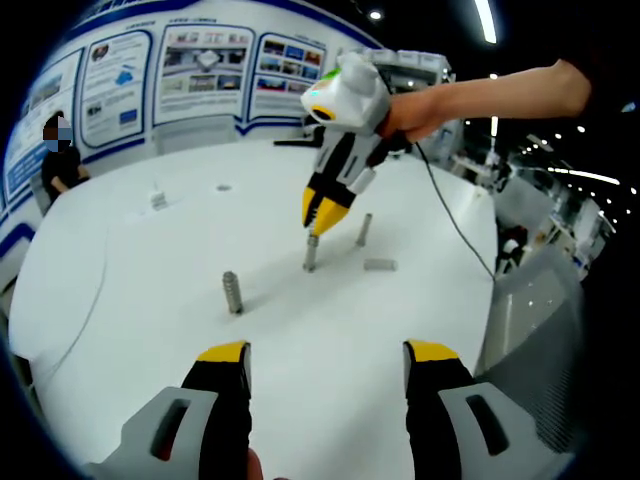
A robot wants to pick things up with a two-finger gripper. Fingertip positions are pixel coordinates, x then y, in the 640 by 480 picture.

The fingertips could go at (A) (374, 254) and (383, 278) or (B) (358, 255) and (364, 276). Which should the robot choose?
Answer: A

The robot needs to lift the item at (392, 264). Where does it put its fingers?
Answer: [[375, 255], [385, 276]]

